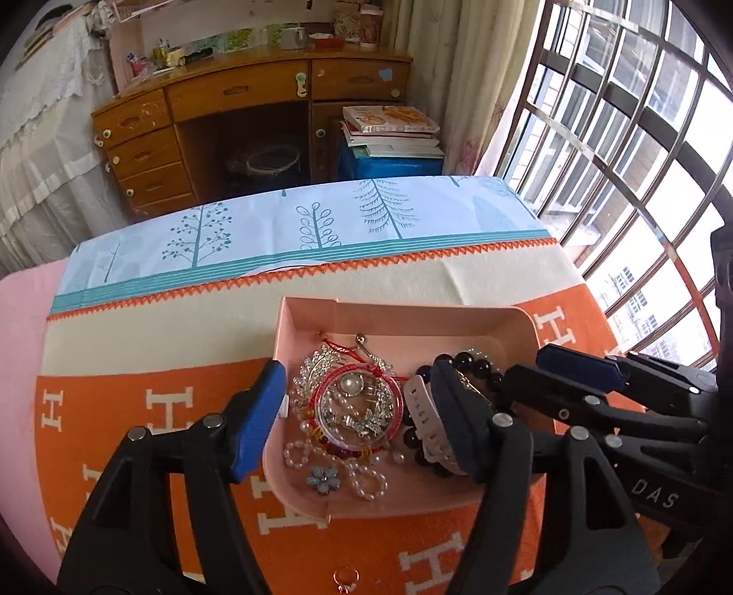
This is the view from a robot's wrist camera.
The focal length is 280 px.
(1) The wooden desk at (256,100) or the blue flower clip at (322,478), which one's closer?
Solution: the blue flower clip
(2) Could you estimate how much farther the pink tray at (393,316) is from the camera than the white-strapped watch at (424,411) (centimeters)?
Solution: 4.7 cm
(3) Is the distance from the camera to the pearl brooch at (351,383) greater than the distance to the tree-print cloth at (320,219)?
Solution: no
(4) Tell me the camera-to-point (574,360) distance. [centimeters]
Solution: 12.1 cm
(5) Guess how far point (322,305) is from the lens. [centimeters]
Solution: 17.9 cm
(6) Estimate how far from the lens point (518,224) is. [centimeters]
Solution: 31.2 cm
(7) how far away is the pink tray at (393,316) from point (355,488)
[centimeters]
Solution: 11.9 cm
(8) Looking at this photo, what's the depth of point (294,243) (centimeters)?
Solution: 26.5 cm
